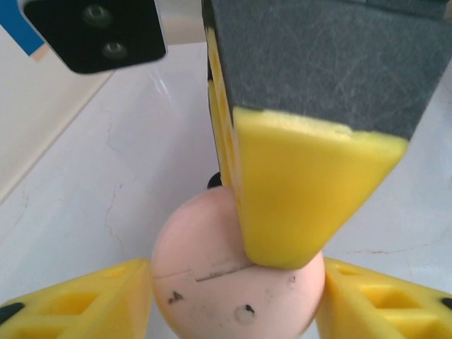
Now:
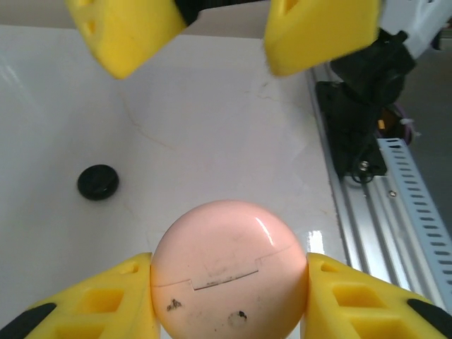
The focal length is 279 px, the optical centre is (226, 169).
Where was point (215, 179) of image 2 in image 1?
hidden
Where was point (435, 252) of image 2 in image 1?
out of view
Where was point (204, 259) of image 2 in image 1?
moved
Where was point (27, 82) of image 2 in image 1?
[173, 92]
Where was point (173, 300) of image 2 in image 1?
moved
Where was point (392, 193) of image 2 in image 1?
out of view
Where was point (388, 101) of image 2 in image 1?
moved
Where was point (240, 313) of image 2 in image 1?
moved
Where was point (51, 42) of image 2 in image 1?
[192, 55]
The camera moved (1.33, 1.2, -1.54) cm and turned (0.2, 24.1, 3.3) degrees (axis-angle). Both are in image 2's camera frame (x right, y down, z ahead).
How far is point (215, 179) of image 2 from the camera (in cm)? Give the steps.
Same point in image 1: hidden, so can't triangulate
Depth by eye ≈ 37.1 cm
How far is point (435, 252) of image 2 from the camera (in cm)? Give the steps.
Same point in image 1: out of view, so can't triangulate
Depth by eye ≈ 32.2 cm
